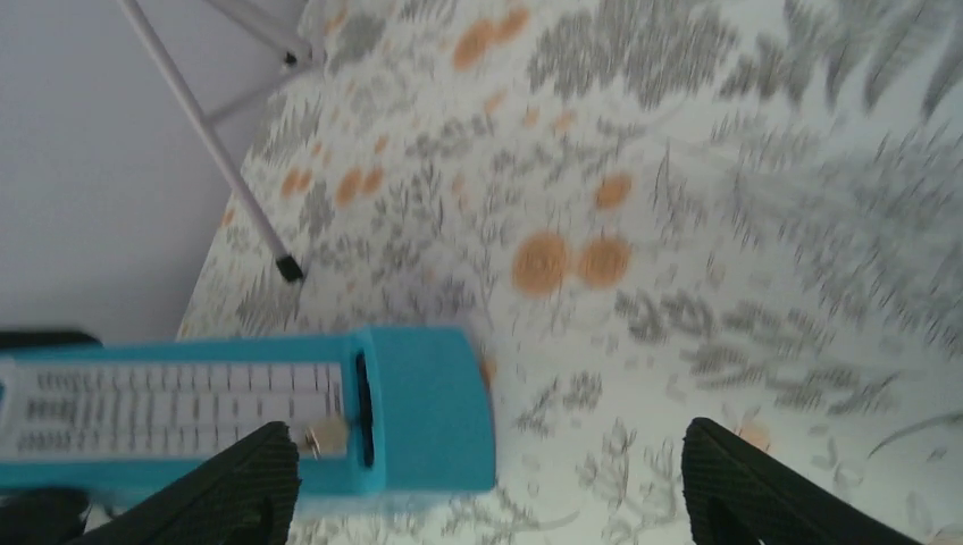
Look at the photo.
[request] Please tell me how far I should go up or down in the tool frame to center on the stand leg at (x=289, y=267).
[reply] down 11.6 centimetres
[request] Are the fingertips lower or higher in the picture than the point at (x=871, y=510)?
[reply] higher
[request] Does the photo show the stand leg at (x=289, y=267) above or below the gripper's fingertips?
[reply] above
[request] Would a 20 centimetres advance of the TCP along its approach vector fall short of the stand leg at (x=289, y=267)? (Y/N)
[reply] Y
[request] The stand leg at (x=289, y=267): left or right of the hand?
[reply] left
